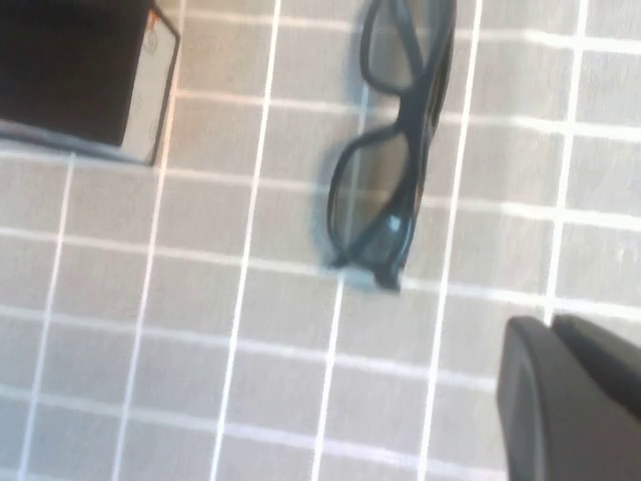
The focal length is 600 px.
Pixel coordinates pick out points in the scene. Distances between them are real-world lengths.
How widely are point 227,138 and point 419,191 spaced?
0.327 feet

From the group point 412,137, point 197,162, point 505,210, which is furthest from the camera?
point 197,162

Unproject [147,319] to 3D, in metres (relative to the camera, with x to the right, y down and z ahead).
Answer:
(-0.082, 0.036, 0.301)

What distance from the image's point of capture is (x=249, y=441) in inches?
11.44

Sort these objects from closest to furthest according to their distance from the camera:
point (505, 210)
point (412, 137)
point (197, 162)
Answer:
1. point (412, 137)
2. point (505, 210)
3. point (197, 162)

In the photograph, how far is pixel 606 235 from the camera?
0.279 meters

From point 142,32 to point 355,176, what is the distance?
117 millimetres

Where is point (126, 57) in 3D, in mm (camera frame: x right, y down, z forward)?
(-83, -85, 273)

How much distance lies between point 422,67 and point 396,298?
0.112 meters

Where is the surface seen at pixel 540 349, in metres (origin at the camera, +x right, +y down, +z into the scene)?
(0.037, 0.017, 0.099)

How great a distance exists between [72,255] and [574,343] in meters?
0.265

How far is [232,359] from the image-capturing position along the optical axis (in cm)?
29.5

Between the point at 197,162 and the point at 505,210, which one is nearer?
the point at 505,210

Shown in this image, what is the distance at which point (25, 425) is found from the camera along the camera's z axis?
0.304m

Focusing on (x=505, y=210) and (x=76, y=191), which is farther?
(x=76, y=191)

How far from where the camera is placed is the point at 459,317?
28.3 centimetres

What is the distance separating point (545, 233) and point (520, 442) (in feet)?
0.638

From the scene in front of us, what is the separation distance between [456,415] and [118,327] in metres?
0.169

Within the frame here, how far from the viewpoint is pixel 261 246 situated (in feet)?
0.975

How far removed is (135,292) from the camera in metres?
0.303

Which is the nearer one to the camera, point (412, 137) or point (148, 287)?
point (412, 137)

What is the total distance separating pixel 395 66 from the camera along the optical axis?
0.293m

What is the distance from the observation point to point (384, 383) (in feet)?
0.936
